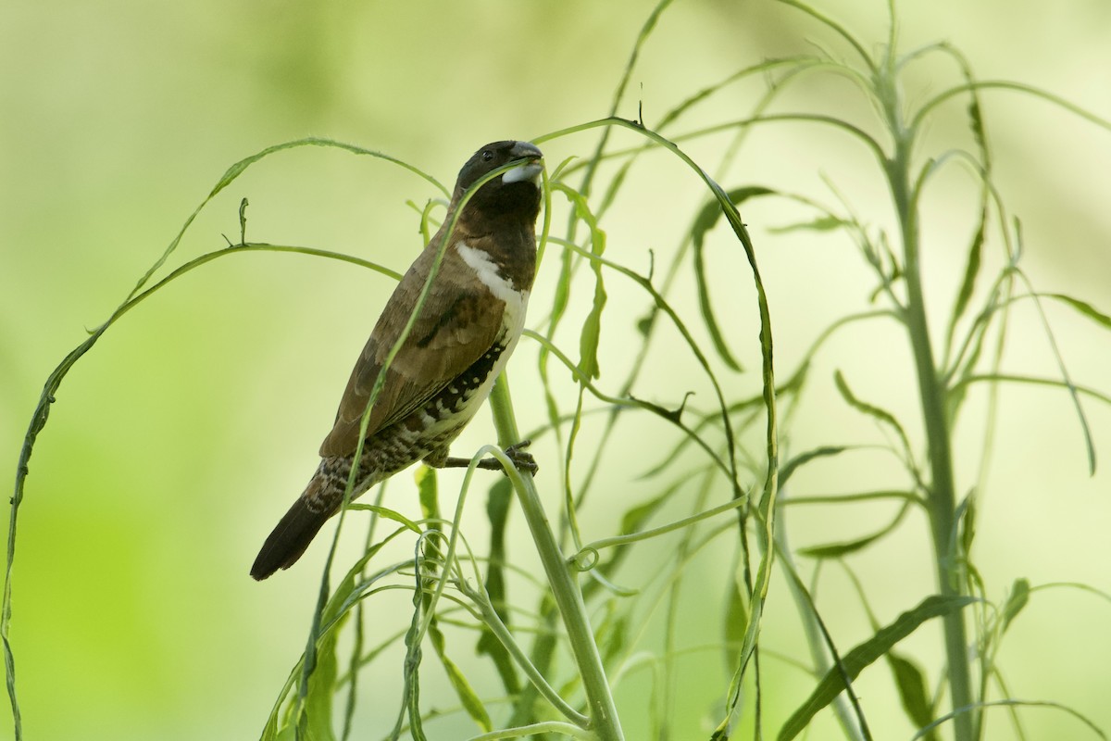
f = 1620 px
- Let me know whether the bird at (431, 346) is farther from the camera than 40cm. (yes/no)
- no
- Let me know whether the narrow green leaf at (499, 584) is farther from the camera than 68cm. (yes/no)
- no
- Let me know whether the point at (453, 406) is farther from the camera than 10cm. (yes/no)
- yes
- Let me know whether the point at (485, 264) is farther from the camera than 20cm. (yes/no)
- yes
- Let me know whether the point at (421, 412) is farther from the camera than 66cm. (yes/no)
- no
